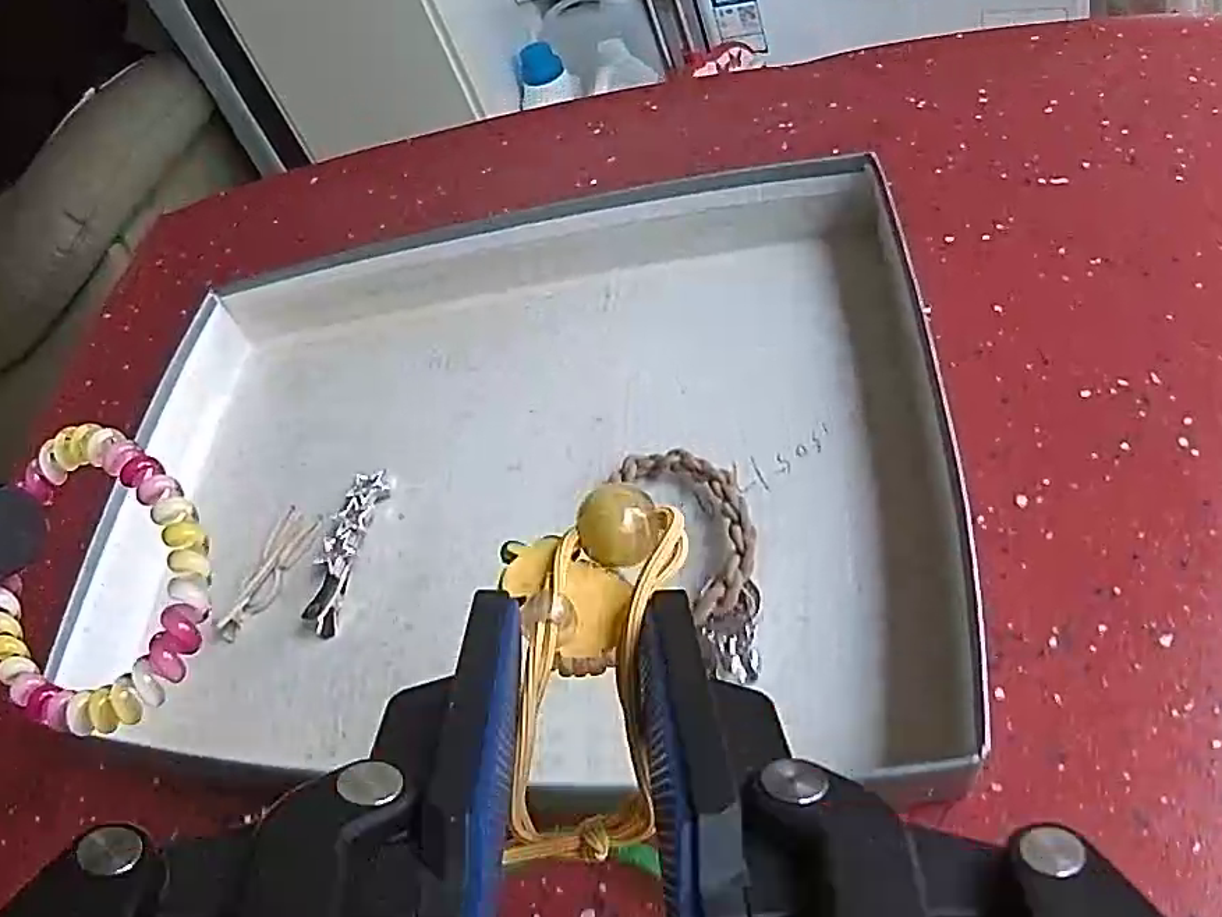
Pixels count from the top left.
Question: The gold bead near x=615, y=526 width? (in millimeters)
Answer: 13 mm

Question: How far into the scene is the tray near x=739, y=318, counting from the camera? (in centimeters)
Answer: 29.7 cm

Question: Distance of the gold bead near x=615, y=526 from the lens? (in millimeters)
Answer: 129 mm

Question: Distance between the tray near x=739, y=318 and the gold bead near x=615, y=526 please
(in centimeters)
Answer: 18.2 cm

